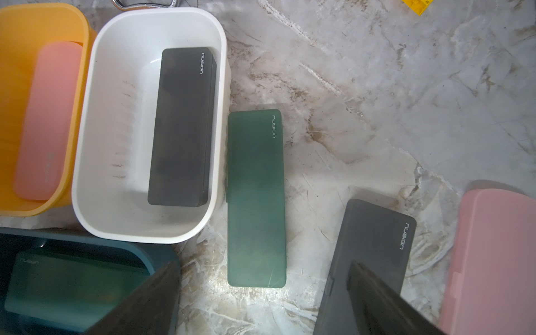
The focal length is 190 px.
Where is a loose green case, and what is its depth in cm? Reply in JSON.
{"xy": [254, 200], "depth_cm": 22.5}
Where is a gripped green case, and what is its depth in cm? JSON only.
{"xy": [66, 284], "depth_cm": 22.9}
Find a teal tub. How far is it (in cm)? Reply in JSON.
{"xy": [87, 236], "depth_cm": 19.8}
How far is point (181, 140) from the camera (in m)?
0.238
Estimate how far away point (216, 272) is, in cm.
24.6
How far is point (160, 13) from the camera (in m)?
0.222
